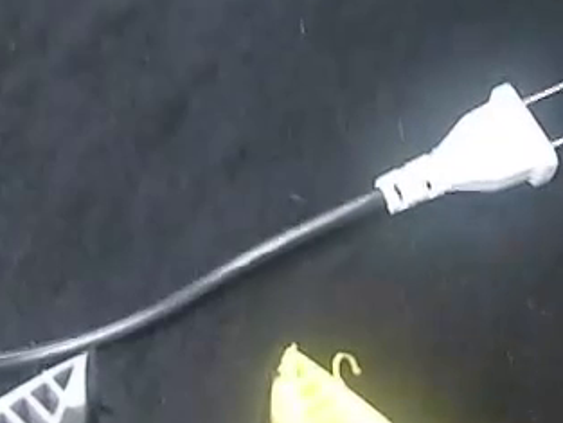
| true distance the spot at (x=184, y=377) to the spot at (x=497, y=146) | 9.0 cm |
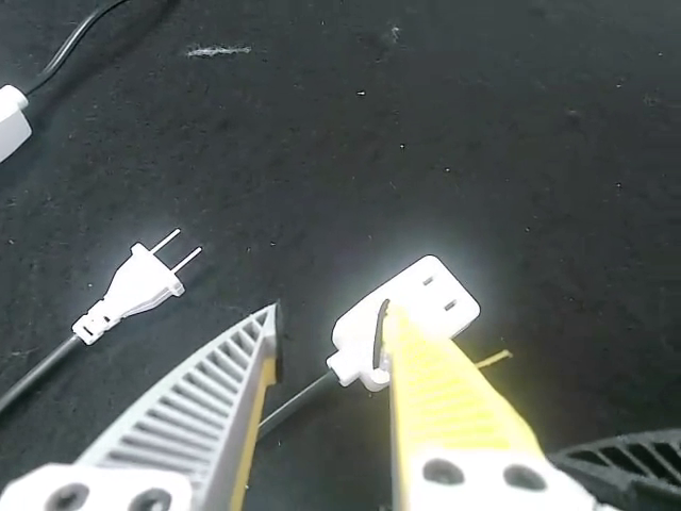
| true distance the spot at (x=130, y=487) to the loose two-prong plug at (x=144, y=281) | 12.1 cm |
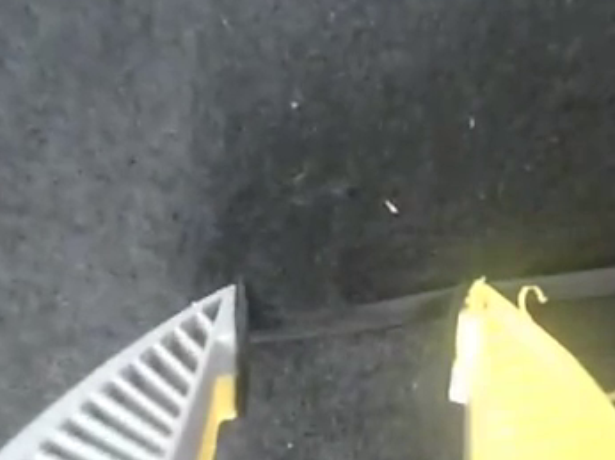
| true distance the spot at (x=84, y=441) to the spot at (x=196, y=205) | 3.7 cm |
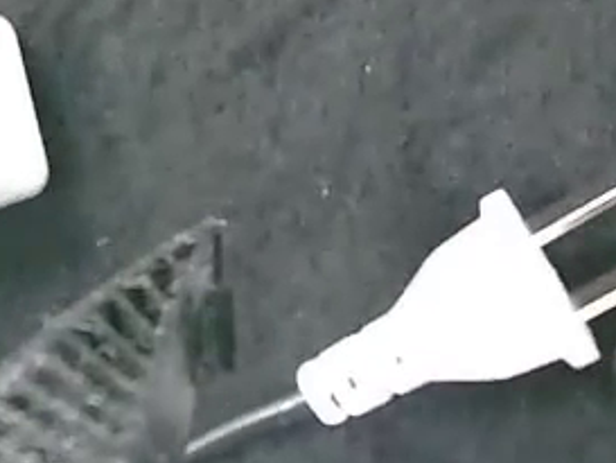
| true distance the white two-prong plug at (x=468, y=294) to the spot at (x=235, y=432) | 4.1 cm |
